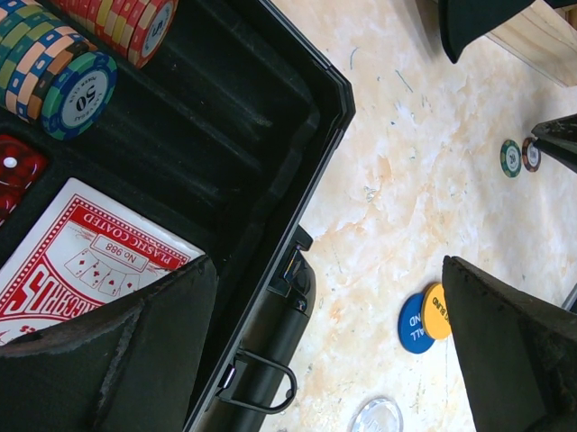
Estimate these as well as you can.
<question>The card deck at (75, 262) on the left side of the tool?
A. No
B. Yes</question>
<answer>B. Yes</answer>
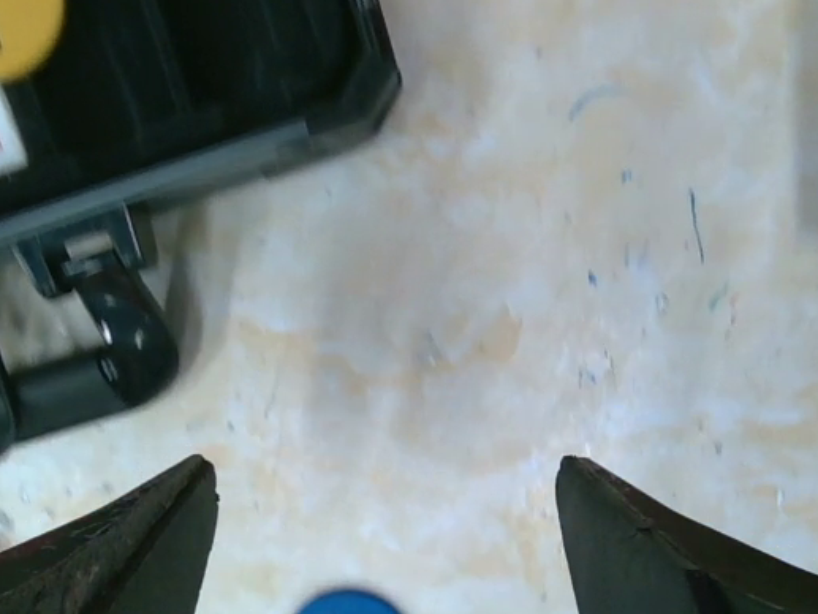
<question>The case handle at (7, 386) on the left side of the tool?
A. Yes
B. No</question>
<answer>A. Yes</answer>
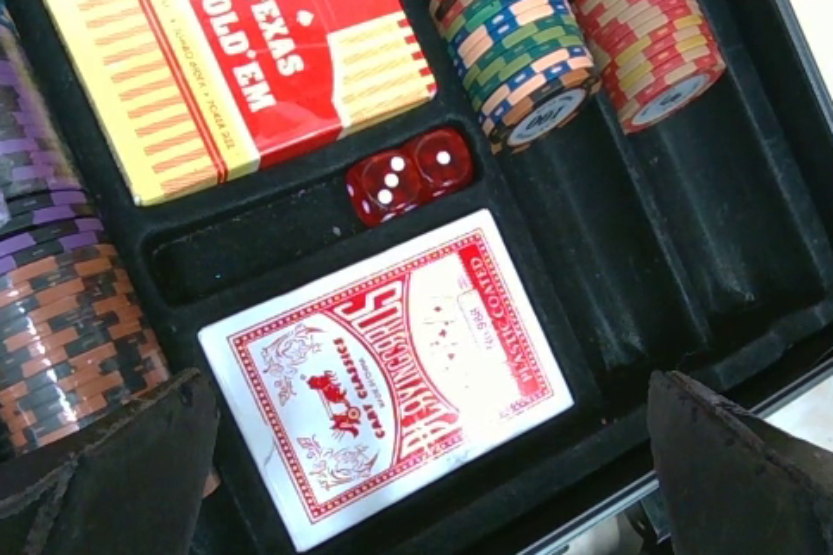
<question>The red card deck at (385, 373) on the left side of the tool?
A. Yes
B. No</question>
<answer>A. Yes</answer>
